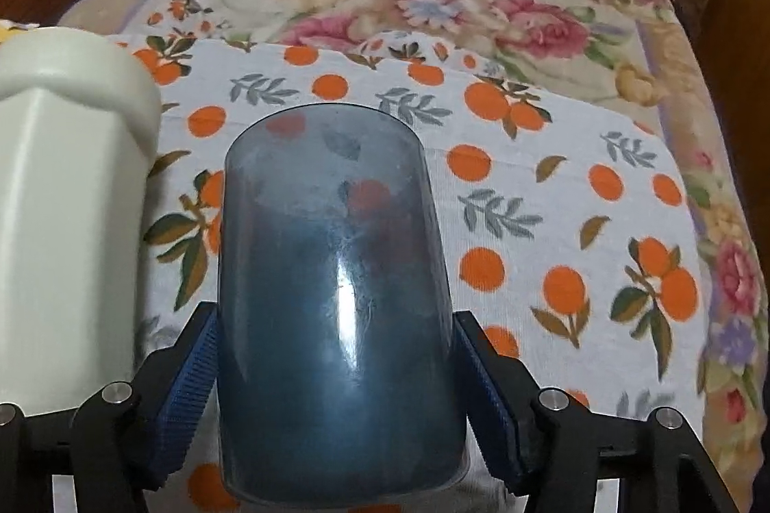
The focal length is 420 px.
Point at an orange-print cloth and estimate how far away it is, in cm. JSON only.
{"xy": [568, 238], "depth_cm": 16.5}
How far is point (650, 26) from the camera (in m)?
0.666
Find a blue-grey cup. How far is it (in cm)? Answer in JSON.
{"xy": [340, 407], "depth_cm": 7.7}
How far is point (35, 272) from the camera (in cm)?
9.4
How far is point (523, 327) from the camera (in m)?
0.146
